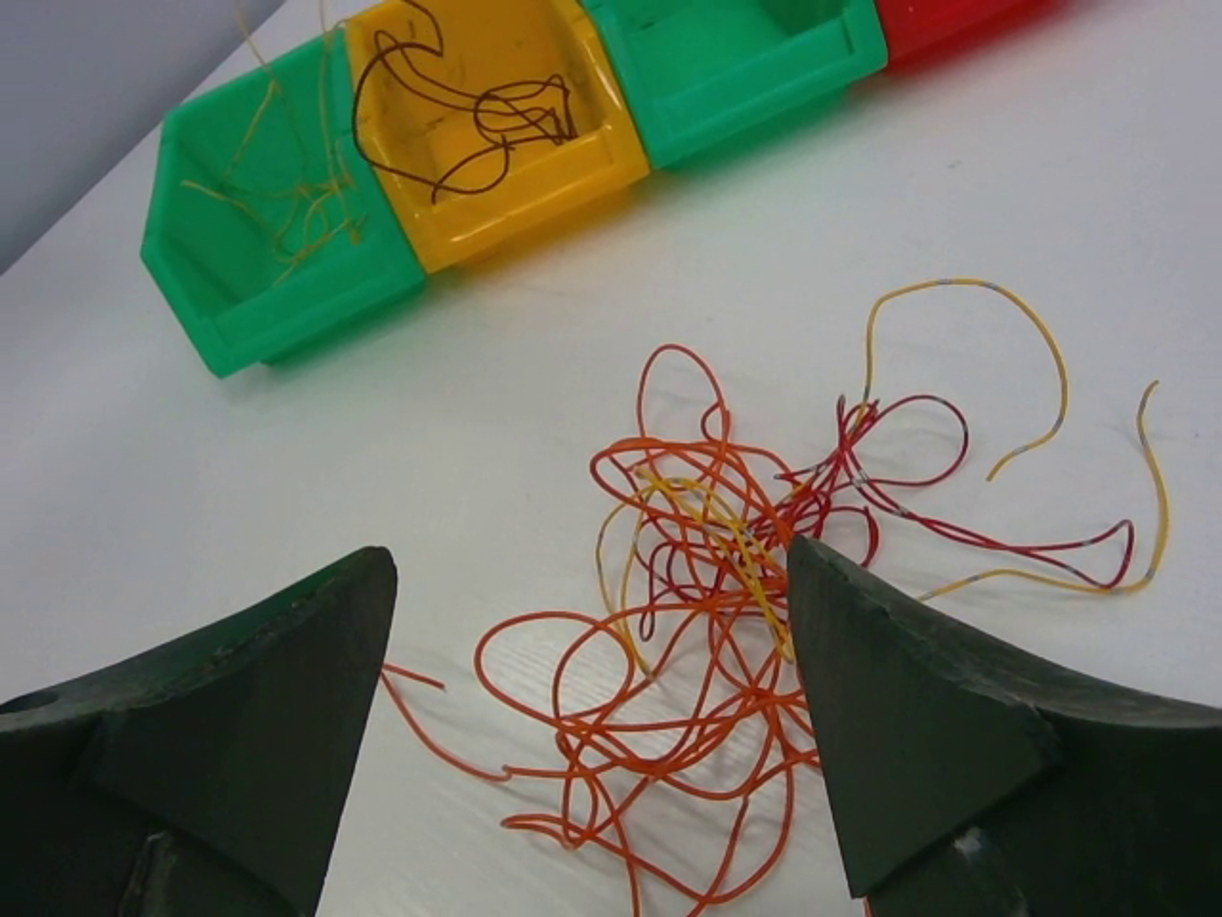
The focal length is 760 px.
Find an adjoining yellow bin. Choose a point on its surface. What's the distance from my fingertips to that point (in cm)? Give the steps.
Where the fingertips would meet: at (588, 562), depth ~ 14.9 cm
Adjoining yellow bin: at (489, 115), depth ~ 46.6 cm
Forward = object depth - fingertip depth = 46.6 - 14.9 = 31.7 cm
Right of the fingertips ~ -7.3 cm
Down from the fingertips ~ -23.6 cm
Straight-line distance = sqrt(forward**2 + right**2 + down**2) = sqrt(31.7**2 + (-7.3)**2 + (-23.6)**2) = 40.2 cm
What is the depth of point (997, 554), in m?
0.241
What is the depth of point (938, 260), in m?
0.311
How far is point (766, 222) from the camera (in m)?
0.354
